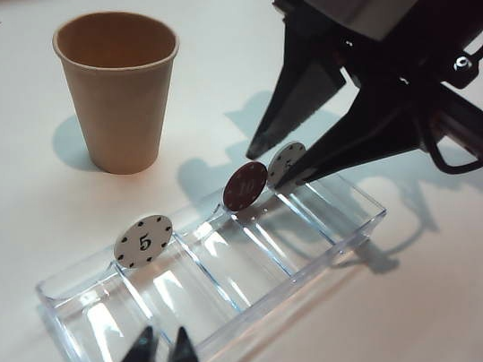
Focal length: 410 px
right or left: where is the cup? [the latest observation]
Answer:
Left.
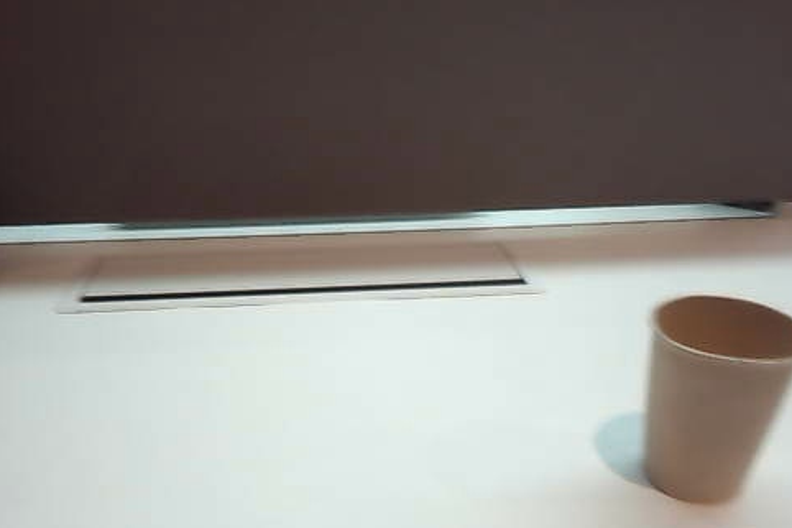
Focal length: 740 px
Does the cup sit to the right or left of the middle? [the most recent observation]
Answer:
Right.
